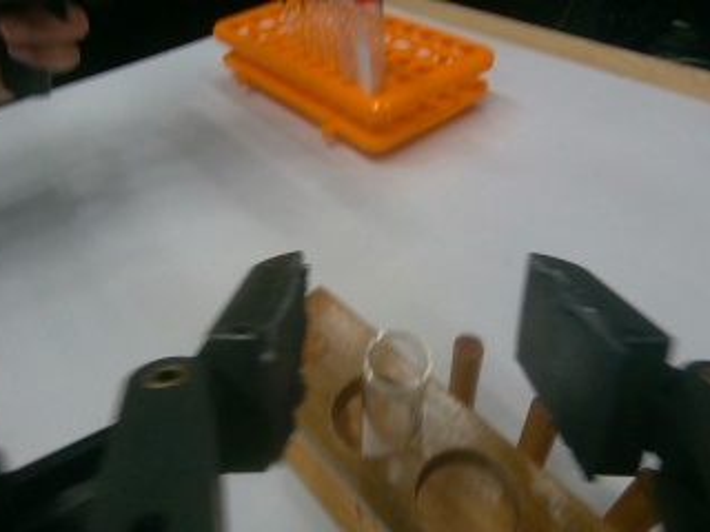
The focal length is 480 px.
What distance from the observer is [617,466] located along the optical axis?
72mm

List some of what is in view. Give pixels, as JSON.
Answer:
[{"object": "uncapped glass tube", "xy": [396, 391]}]

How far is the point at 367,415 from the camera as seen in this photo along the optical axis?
11.2cm

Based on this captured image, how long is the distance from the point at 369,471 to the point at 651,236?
0.24m

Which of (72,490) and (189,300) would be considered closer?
(72,490)

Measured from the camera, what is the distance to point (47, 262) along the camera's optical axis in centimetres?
31.0

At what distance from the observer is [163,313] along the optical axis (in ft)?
0.89

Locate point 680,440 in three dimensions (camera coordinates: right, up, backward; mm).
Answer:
(41, -22, -60)

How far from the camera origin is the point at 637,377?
6.7 centimetres

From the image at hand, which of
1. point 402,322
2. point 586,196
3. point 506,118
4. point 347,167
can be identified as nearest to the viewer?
point 402,322

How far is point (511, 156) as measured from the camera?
1.116 ft

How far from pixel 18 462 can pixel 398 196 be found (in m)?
0.25

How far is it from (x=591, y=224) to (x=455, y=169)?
9.7cm

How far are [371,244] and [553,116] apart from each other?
196 mm

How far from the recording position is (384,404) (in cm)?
10.4

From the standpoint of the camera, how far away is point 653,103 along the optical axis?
37.0 centimetres

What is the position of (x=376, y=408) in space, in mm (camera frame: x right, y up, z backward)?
(5, -32, -107)

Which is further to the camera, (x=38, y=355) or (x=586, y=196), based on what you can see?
(x=586, y=196)
